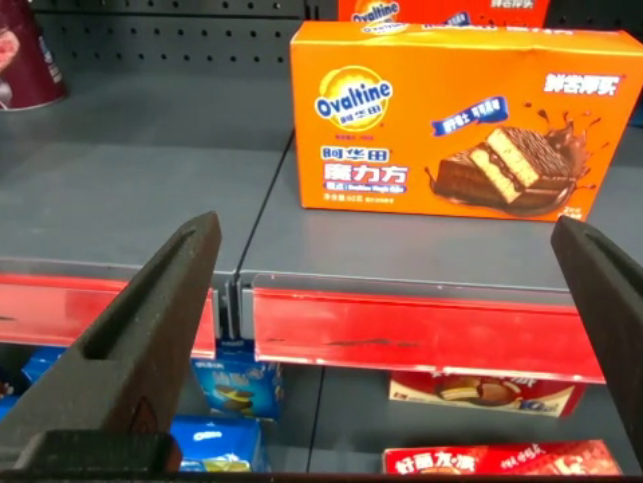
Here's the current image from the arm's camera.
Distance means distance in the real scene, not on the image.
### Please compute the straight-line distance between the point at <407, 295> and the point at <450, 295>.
0.023 m

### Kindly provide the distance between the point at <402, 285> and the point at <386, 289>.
0.009 m

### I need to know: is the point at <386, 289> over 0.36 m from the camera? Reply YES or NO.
NO

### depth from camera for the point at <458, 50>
0.219 m

